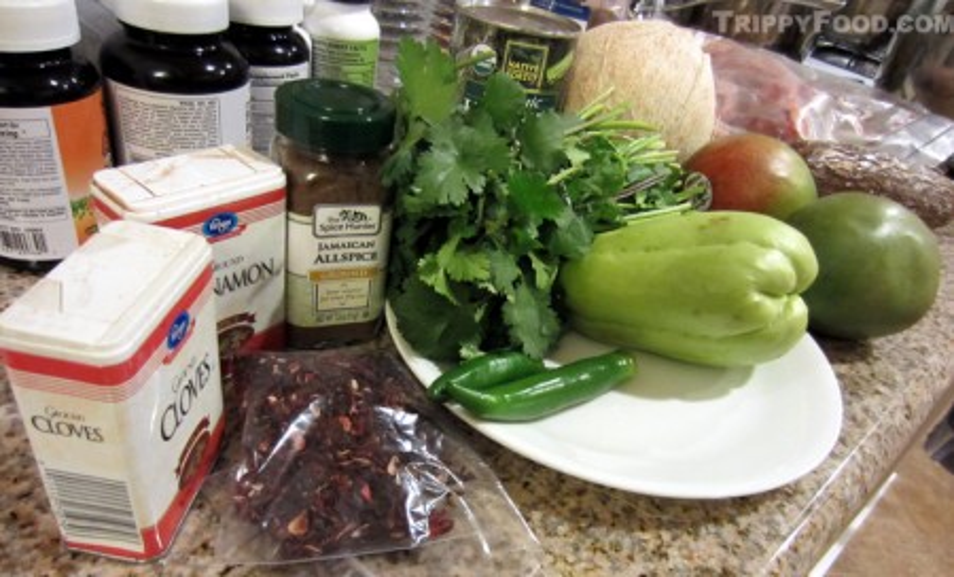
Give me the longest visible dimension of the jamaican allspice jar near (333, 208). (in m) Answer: approximately 0.117 meters
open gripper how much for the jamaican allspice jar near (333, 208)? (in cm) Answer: approximately 4.5 centimeters
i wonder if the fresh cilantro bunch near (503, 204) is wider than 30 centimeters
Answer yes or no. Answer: no
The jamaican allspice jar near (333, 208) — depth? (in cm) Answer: approximately 40.4 centimeters
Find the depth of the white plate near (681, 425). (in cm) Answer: approximately 43.5 centimeters
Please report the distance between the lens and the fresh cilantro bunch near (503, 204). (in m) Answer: approximately 0.424 meters
